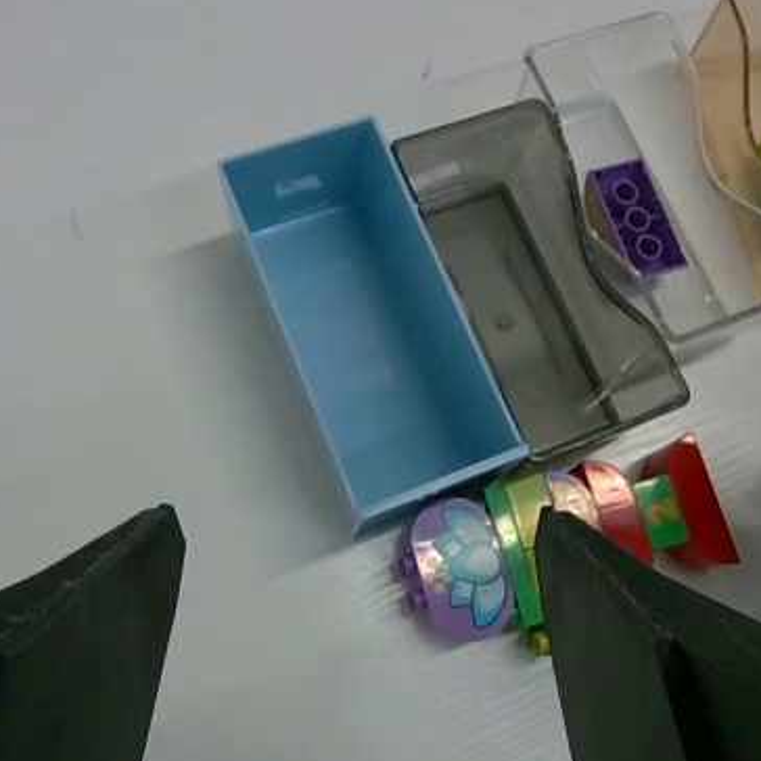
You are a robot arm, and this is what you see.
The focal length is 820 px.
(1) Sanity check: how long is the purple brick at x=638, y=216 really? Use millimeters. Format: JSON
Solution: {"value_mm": 63}
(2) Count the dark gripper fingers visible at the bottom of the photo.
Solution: Two fingers
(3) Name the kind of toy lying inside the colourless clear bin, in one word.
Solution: Brick
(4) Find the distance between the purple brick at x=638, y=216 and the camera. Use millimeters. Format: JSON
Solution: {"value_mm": 422}
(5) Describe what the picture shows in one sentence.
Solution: A view between two dark gripper fingers shows a row of open plastic bins on a white surface, with colourful toy building bricks lying beside them and one inside a clear bin.
